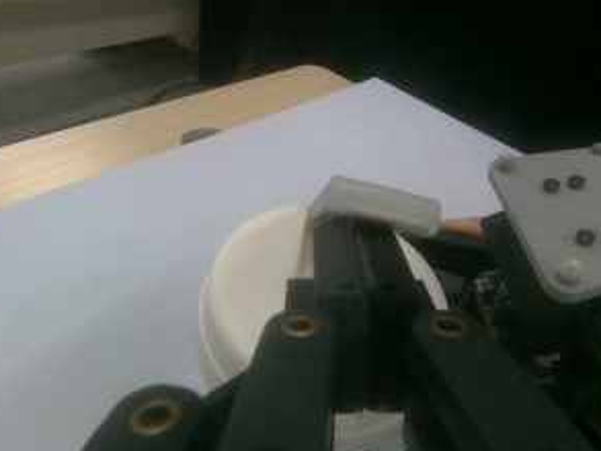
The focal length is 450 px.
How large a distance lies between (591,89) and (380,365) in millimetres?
686

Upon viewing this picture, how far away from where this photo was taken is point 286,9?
1210mm

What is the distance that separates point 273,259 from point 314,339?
74 mm

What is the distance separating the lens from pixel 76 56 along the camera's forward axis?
6.237 feet

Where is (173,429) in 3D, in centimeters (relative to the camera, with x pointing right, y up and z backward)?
(-1.6, -2.6, -5.6)

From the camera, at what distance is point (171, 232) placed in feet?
1.03

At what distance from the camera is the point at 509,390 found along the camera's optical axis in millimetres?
58

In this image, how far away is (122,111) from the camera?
1.66 metres

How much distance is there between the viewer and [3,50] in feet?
4.30

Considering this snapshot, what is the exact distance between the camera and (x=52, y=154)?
38.9cm

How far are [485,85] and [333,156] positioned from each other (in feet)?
1.37

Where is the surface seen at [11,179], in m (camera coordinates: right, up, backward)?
(-0.233, 0.037, -0.359)

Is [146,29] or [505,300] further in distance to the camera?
[146,29]

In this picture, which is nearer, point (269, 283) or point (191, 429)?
point (191, 429)

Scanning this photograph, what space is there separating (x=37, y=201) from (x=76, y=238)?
0.157 feet

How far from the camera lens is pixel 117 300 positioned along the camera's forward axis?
265 mm

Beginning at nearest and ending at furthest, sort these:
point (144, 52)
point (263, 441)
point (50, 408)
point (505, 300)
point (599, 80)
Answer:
point (263, 441) < point (505, 300) < point (50, 408) < point (599, 80) < point (144, 52)
